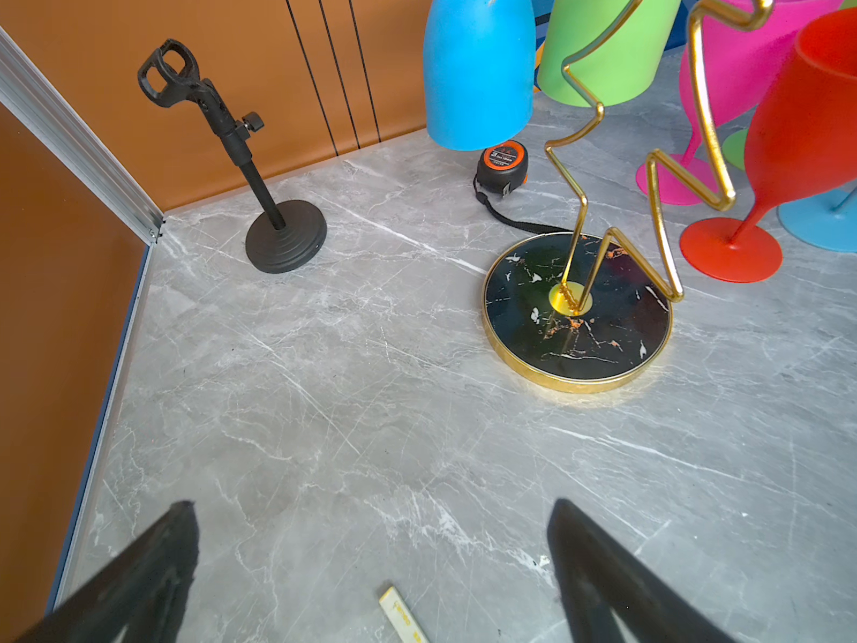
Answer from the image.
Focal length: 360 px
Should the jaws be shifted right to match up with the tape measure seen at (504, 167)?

Yep.

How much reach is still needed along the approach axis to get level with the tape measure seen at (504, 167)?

I'd say 0.378 meters.

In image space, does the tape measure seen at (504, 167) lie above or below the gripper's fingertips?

The tape measure seen at (504, 167) appears above the gripper's fingertips in the camera image.

